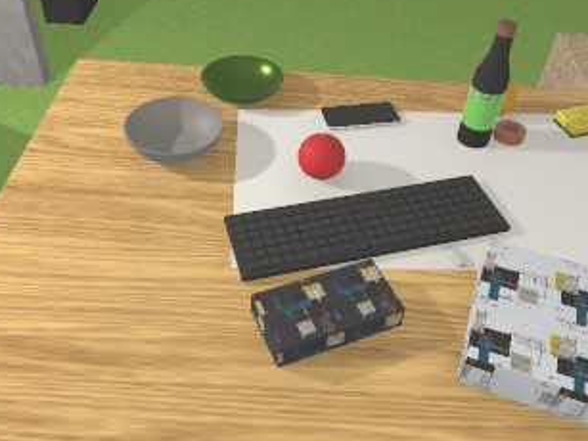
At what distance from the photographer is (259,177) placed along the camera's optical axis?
105.5 centimetres

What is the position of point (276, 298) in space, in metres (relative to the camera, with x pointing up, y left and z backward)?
(-0.103, 0.023, -0.823)

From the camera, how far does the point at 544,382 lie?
73.2 centimetres

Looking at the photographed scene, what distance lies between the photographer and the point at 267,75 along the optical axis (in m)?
1.26

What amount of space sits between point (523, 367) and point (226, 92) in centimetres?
76.6

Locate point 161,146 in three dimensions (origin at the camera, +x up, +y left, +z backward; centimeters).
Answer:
(13.2, 23.6, -109.9)

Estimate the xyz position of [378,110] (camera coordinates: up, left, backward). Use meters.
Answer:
(0.215, -0.164, -1.201)

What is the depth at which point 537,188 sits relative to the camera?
1.07 m

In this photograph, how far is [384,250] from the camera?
930 mm

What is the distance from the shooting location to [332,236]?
0.94 metres

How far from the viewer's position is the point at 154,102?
3.665 feet

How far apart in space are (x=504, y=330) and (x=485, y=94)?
45.8cm

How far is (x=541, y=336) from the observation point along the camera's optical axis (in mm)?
775

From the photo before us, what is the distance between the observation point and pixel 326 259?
90.9 centimetres

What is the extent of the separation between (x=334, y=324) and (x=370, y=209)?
10.00 inches
